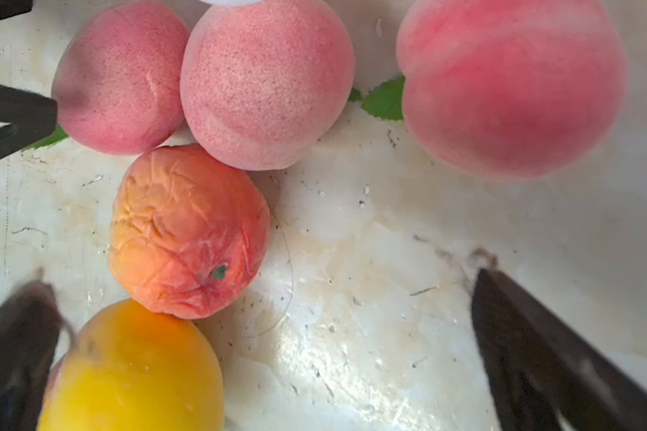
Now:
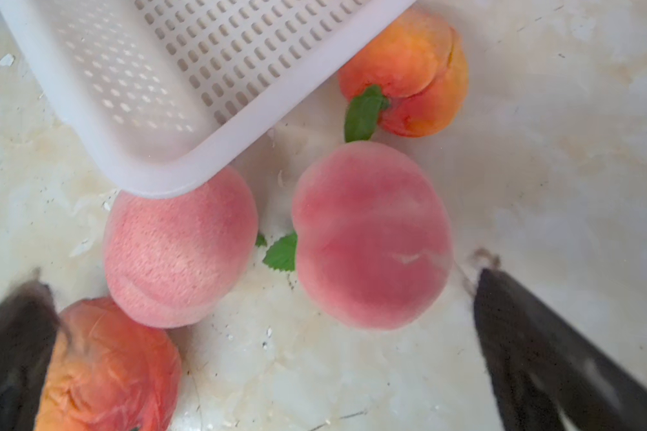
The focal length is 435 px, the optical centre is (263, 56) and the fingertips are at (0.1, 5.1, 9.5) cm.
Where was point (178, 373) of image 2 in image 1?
[266, 221]
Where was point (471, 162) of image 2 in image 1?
out of view
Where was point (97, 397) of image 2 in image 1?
[181, 228]
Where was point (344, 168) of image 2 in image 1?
out of view
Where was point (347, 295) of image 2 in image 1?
[477, 128]
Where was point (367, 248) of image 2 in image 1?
[510, 67]
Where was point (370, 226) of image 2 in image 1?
[515, 41]
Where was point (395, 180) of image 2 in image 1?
out of view
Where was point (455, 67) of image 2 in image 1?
out of view
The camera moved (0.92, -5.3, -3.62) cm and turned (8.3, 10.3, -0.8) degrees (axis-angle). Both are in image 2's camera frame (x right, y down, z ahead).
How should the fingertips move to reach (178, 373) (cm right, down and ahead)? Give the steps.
Same point in image 1: (266, 221)
Lens distortion: small, but non-square pixels can throw off triangulation
Estimated depth ≈ 22.8 cm
Right of the camera ≈ -4.5 cm
Down from the camera ≈ 15.6 cm
Offset = (right, down, depth) − fingertips = (-4.5, 15.6, 22.8) − (0.1, 5.1, 9.5) = (-4.6, 10.5, 13.3) cm
Between the fingers? no
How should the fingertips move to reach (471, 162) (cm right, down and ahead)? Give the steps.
Same point in image 1: out of view, so can't triangulate
Estimated depth ≈ 27.0 cm
Right of the camera ≈ 12.9 cm
Down from the camera ≈ 6.2 cm
Offset = (right, down, depth) − fingertips = (12.9, 6.2, 27.0) − (0.1, 5.1, 9.5) = (12.8, 1.1, 17.5) cm
Between the fingers? no
